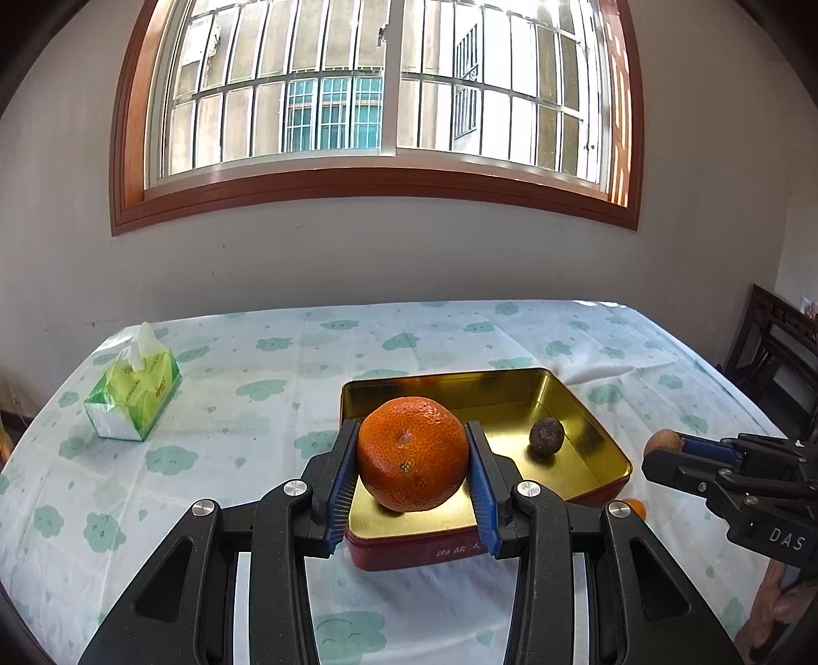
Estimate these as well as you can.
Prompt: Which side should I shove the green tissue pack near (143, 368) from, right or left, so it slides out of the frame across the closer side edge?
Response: right

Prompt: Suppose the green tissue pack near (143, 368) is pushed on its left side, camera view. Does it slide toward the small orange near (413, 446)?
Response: yes

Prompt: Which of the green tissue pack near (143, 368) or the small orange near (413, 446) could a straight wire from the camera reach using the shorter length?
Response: the small orange

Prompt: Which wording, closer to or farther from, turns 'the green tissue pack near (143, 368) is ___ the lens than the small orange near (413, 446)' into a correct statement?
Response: farther from

